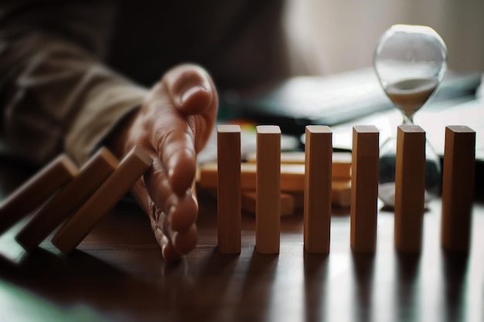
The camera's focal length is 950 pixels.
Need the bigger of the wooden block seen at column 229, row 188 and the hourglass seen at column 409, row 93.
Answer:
hourglass
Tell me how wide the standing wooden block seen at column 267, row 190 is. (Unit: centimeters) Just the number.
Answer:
1.4
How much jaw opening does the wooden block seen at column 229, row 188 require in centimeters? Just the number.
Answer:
1.3
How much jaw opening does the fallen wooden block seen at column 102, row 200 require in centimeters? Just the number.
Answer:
1.3
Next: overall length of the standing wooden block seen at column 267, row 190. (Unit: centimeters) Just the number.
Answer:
7.6
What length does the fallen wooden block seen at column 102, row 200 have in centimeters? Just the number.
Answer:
7.6
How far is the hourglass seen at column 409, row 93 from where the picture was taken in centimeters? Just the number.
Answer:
61.7
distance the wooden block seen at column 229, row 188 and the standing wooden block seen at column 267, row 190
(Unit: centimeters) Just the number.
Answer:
2.3
